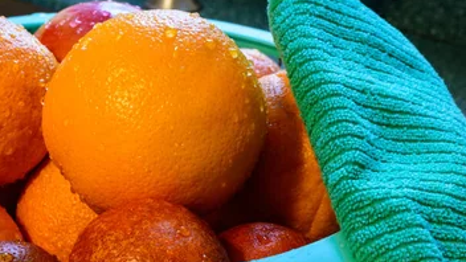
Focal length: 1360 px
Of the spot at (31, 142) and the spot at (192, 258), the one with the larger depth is the spot at (31, 142).
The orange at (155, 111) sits 52.1 cm from the camera.
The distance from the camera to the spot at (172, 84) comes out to 52.5 cm.
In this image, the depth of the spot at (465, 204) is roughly 51.4 cm.
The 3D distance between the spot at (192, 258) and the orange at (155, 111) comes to 6.2 cm.
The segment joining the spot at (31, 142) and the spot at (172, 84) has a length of 8.4 cm.
